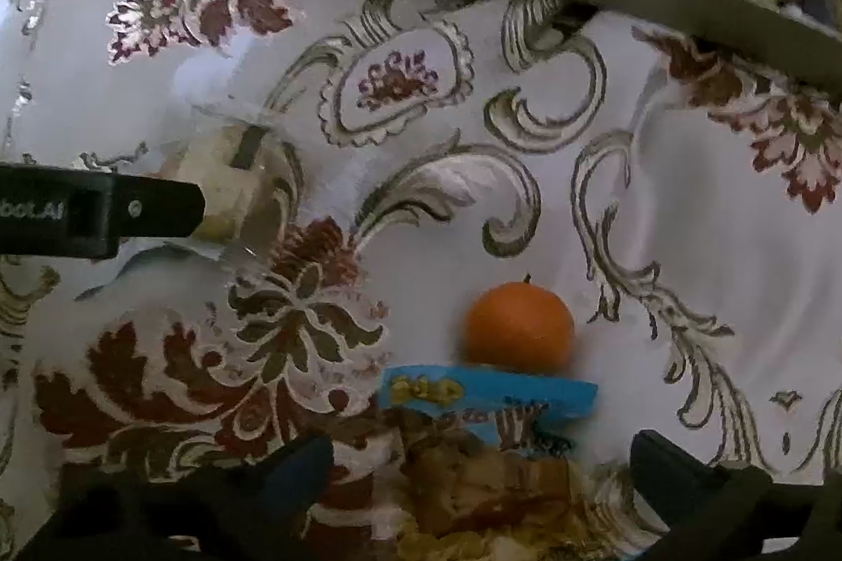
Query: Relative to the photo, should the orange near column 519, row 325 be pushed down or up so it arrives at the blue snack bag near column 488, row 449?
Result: down
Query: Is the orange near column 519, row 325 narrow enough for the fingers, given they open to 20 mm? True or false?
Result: false
